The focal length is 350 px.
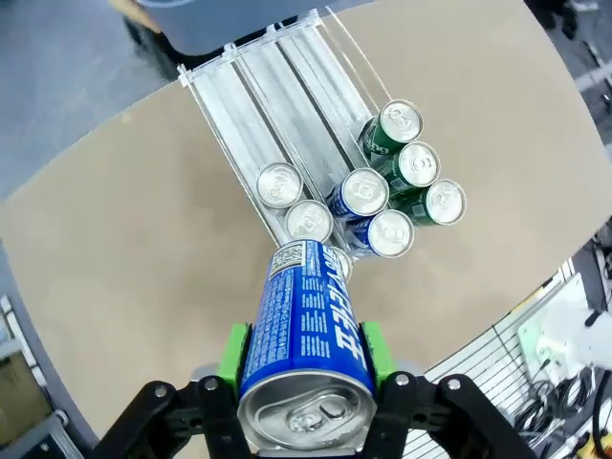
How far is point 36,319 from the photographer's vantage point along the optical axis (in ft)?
1.481

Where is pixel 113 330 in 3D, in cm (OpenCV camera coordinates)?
(-30.5, 15.4, 46.7)

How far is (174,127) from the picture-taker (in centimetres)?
47.9

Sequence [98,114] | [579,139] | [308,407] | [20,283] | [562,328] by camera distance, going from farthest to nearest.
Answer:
[98,114] > [562,328] > [579,139] > [20,283] > [308,407]

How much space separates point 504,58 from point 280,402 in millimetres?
704

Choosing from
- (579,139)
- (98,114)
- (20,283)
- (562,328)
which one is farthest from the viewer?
(98,114)

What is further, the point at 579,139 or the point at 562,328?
the point at 562,328

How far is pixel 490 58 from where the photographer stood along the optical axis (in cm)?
53.1

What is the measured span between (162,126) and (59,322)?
36.7cm

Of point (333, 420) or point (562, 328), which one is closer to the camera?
point (333, 420)

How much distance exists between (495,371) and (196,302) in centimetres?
65.5

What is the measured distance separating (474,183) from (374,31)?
307 mm

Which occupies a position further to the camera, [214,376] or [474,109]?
[474,109]

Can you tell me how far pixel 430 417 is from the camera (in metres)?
0.097

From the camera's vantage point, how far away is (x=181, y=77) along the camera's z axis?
471 millimetres

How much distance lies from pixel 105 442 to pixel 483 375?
78.4 centimetres

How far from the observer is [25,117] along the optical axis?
1.227 m

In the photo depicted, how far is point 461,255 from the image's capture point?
519mm

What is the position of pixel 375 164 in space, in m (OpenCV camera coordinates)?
(0.093, -0.093, 0.461)

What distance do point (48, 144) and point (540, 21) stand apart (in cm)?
288.8

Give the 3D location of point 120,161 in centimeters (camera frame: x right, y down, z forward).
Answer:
(-29.0, -11.0, 47.1)

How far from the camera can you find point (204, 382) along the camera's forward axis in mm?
102

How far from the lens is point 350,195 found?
14.12 inches
